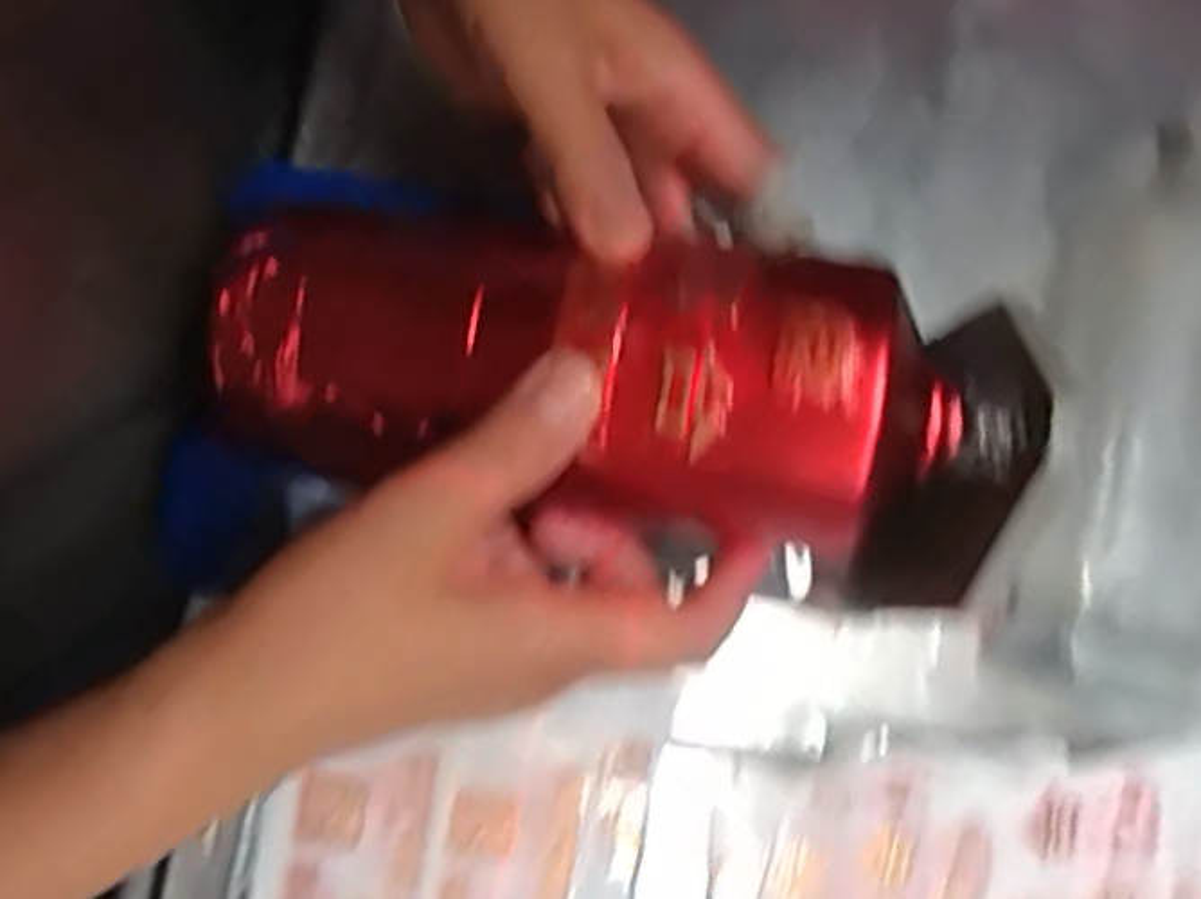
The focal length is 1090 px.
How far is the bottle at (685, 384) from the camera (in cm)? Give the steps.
Edges: (222, 279), (1033, 479)
Physical size ≈ 23.2 cm
Size in pixels = √((1033 - 222)² + (479 - 279)²) = 835 px
Depth = focal length × physical size / size in pixels = 1090 × 23.2 / 835 = 30.3 cm
